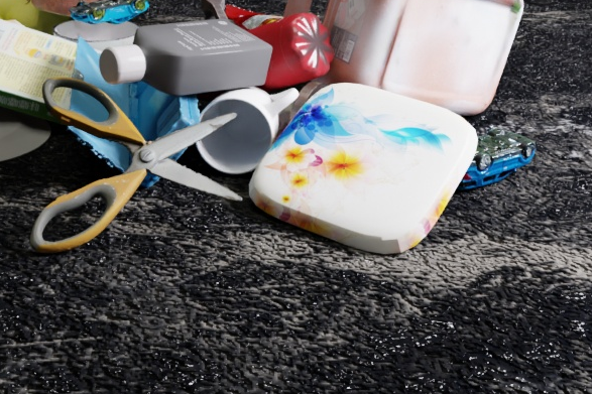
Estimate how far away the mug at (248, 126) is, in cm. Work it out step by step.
Edge pixels: (203, 159), (298, 90)
Physical size ≈ 12.3 cm
Size in the image = sqrt((298 - 203)^2 + (159 - 90)^2) = 117 px
Focal length ≈ 930 px
Depth = focal length * physical size / size in the image = 930 * 12.3 / 117 = 97.8 cm
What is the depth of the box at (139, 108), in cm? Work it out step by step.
Edge pixels: (74, 59), (198, 122)
Physical size ≈ 14.7 cm
Size in the image = sqrt((198 - 74)^2 + (122 - 59)^2) = 139 px
Depth = focal length * physical size / size in the image = 930 * 14.7 / 139 = 98.4 cm
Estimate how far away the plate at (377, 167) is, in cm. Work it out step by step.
Edge pixels: (279, 134), (452, 197)
Physical size ≈ 17.5 cm
Size in the image = sqrt((452 - 279)^2 + (197 - 134)^2) = 184 px
Depth = focal length * physical size / size in the image = 930 * 17.5 / 184 = 88.5 cm
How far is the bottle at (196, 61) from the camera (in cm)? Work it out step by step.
Edge pixels: (99, 67), (272, 49)
Physical size ≈ 17.4 cm
Size in the image = sqrt((272 - 99)^2 + (67 - 49)^2) = 174 px
Depth = focal length * physical size / size in the image = 930 * 17.4 / 174 = 93.0 cm
